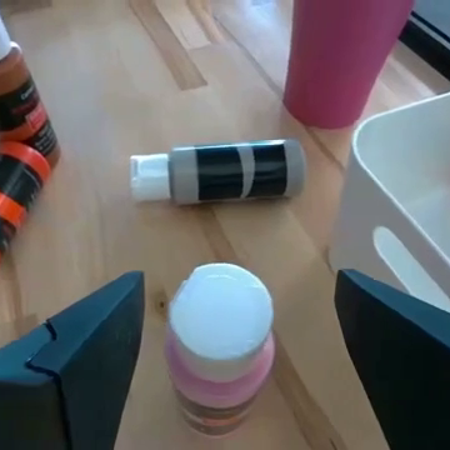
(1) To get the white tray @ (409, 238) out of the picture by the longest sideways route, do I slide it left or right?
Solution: Left.
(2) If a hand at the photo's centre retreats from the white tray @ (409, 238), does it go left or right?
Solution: Left.
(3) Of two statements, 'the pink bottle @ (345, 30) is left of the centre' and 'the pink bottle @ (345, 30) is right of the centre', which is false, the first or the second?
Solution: The first.
